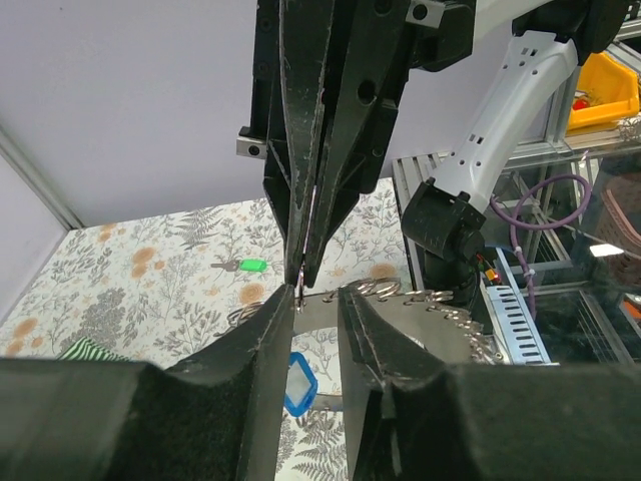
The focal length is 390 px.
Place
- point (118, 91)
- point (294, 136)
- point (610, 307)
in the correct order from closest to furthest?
point (294, 136), point (610, 307), point (118, 91)

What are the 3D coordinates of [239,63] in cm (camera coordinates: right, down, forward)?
(-14.1, -30.9, 65.6)

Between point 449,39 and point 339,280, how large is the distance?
38.1 cm

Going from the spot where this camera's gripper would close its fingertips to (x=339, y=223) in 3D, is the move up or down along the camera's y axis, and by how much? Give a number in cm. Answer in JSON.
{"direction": "up", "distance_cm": 2.9}

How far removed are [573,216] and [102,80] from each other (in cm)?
77.4

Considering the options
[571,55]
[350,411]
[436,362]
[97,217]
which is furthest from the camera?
[97,217]

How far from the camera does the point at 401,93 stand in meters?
0.187

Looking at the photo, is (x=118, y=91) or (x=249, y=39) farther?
(x=118, y=91)

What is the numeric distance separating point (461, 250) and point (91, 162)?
74.2cm

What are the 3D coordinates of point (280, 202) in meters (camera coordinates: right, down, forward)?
(-0.020, -0.021, 0.187)

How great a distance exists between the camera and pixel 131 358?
0.561 metres

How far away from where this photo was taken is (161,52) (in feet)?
2.114

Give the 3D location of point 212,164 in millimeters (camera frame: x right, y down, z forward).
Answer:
(-224, -165, 790)

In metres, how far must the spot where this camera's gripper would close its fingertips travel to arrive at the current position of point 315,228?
0.025

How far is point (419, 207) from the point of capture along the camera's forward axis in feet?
1.491

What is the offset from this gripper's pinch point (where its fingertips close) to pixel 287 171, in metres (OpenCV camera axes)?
(-0.012, -0.052, 0.028)

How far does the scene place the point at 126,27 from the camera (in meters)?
0.618

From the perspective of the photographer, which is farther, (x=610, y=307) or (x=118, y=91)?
(x=118, y=91)

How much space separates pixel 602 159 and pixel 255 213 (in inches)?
26.05

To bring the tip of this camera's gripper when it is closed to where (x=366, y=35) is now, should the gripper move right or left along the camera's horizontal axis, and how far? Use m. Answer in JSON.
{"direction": "right", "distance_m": 0.020}

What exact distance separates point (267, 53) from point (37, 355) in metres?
0.659

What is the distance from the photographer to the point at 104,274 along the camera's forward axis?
2.345 feet

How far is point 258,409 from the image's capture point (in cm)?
7.2

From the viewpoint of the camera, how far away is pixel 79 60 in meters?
0.652

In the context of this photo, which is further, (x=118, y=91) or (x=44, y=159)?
(x=44, y=159)

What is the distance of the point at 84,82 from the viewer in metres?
0.679

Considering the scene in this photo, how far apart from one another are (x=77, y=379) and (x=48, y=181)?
3.214 ft
